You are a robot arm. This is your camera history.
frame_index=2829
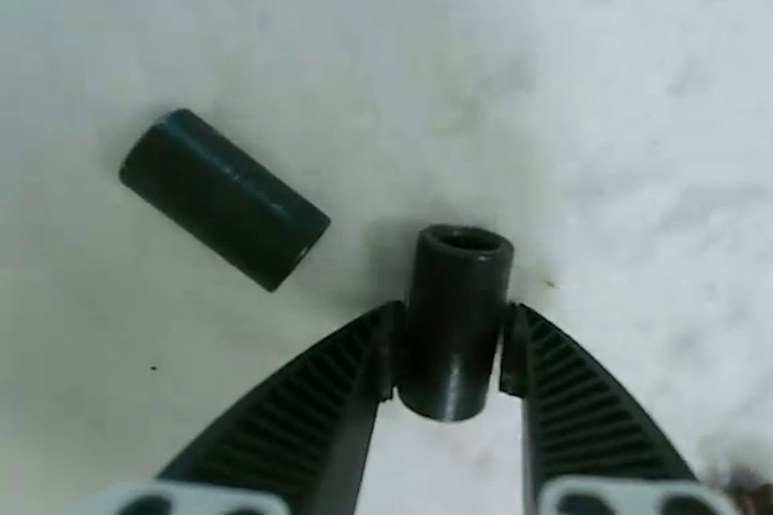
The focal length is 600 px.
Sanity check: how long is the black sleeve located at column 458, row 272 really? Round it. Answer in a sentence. Measured end to end, the black sleeve located at column 458, row 272 is approximately 4 cm.
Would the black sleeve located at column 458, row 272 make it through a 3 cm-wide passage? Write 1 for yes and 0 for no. 1
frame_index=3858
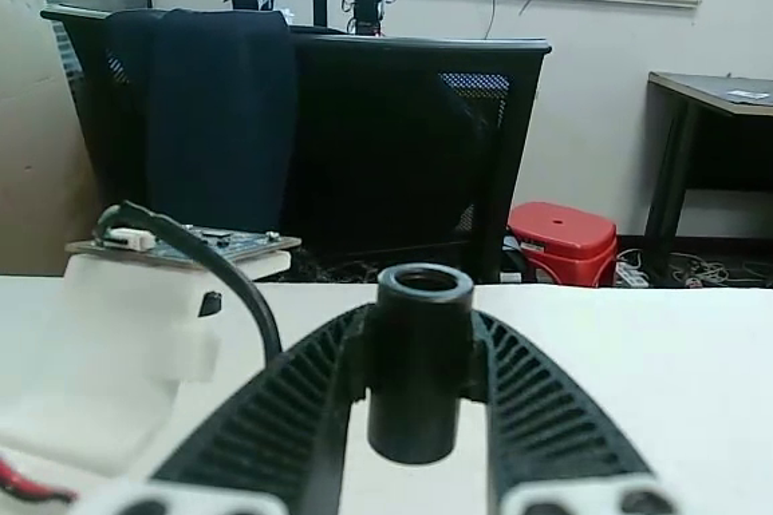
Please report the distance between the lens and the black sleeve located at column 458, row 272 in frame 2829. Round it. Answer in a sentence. As far as I can tell, the black sleeve located at column 458, row 272 in frame 2829 is 12 cm from the camera.
